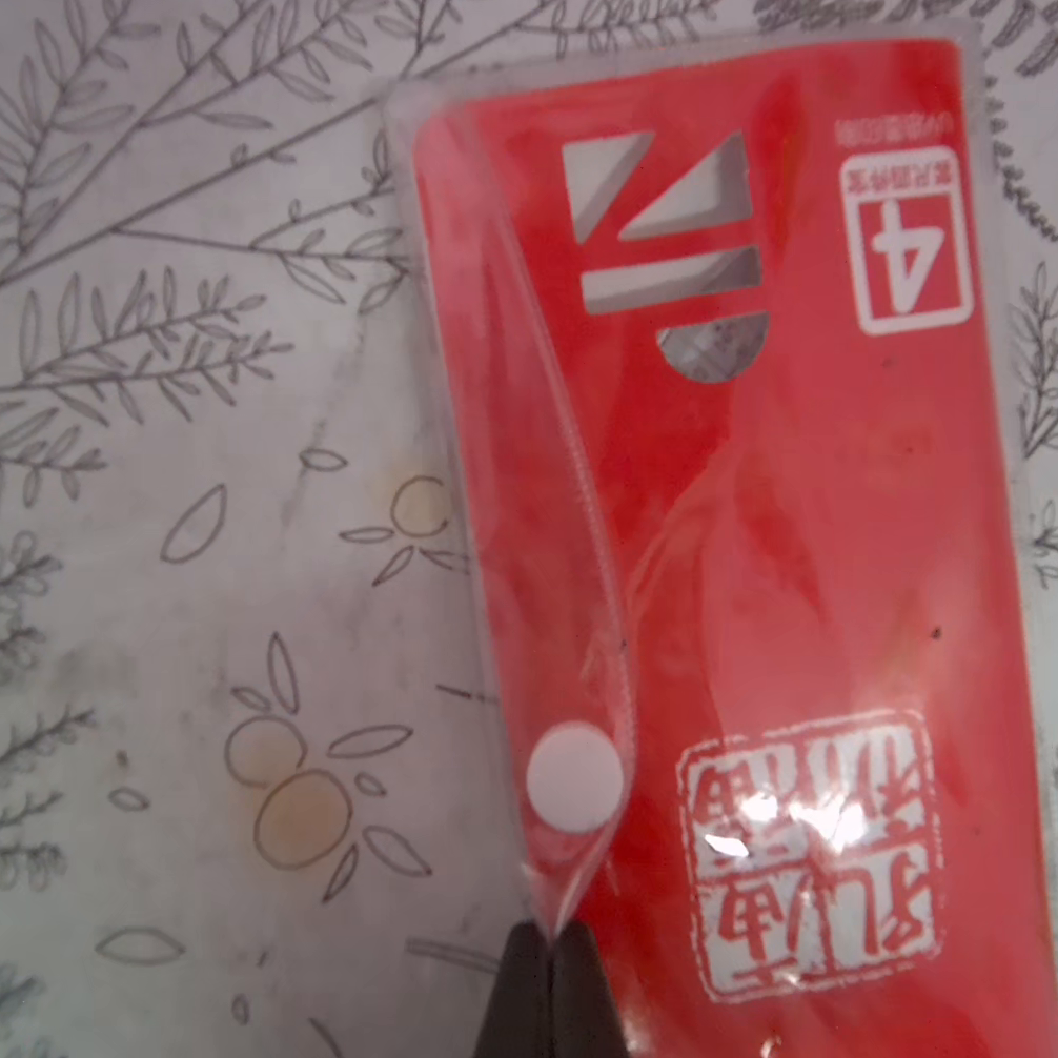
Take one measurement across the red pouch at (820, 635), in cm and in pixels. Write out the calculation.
True size ≈ 7.7 cm
Endpoints: (499, 675), (1021, 610)
Size in the image = √((1021 − 499)² + (675 − 610)²) = 526 px
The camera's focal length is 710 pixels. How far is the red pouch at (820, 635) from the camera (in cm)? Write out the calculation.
Depth = focal length × true size / size in the image = 710 × 7.7 / 526 = 10.4 cm
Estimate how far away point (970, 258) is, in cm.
10.0
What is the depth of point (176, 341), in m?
0.094
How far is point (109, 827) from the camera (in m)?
0.090
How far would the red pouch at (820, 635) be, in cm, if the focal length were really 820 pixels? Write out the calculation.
Depth = focal length × true size / size in the image = 820 × 7.7 / 526 = 12.0 cm
